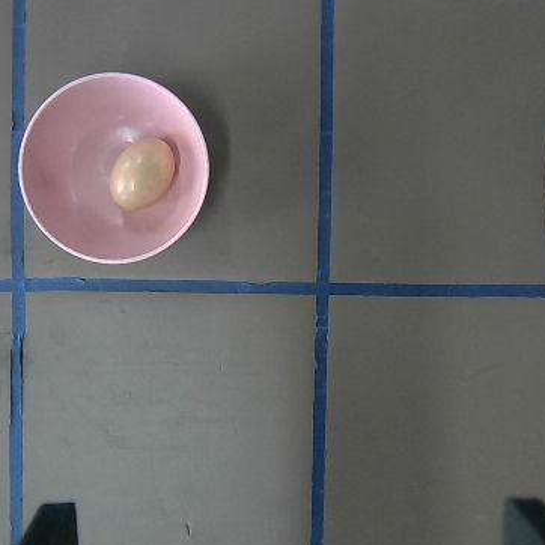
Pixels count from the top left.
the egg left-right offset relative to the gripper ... Left 78 millimetres.
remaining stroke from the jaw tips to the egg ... 362 millimetres.
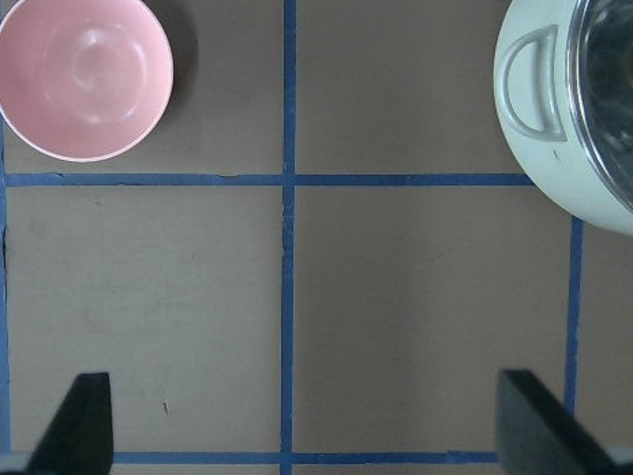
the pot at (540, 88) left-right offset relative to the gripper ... Right 175 millimetres.
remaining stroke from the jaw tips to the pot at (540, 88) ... 256 millimetres.
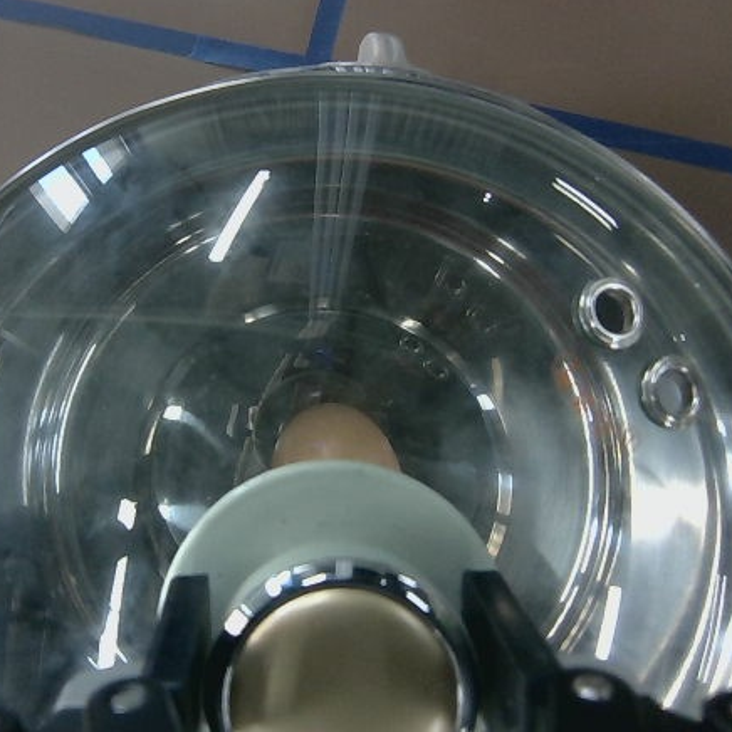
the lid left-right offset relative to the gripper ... Left 64 millimetres.
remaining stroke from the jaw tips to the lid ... 103 millimetres.
